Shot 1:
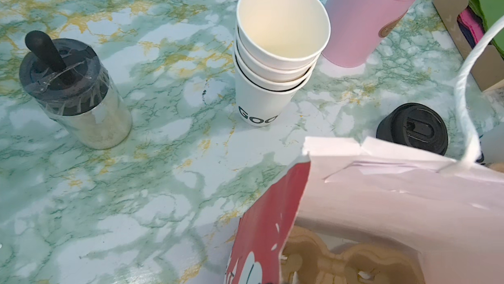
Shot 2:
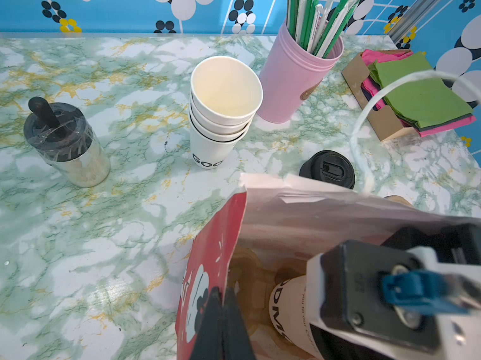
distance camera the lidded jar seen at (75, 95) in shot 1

23.8 centimetres

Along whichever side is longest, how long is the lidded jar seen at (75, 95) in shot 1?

14.0 centimetres

